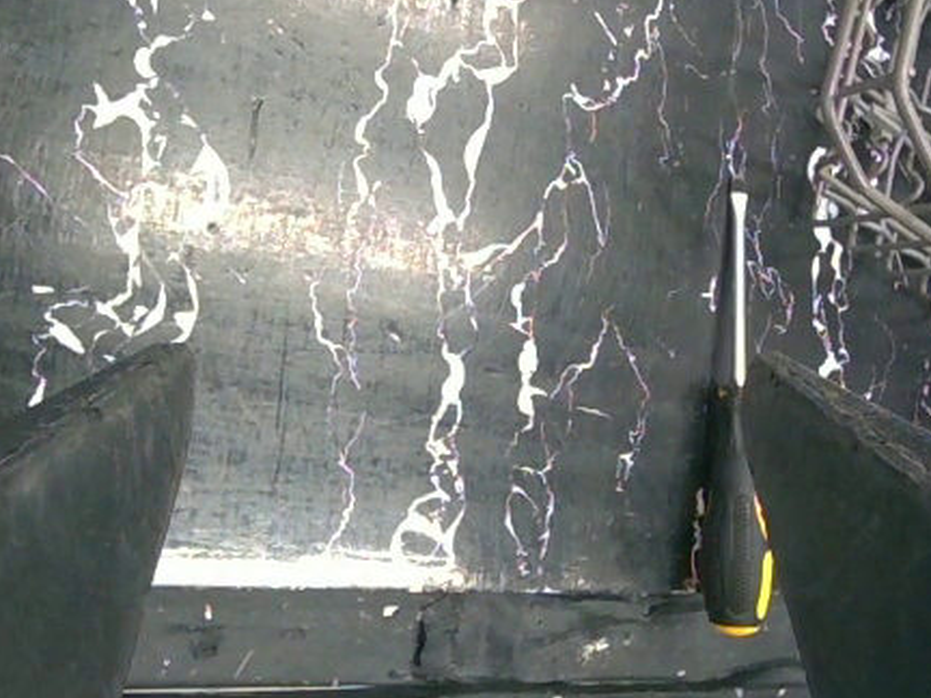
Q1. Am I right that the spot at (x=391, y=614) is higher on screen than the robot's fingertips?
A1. No

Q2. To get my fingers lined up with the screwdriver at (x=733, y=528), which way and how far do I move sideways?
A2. 10.9 cm right

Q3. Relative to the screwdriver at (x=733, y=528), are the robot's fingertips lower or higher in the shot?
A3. Higher

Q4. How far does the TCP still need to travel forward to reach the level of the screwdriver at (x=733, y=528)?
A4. Approx. 8.0 cm

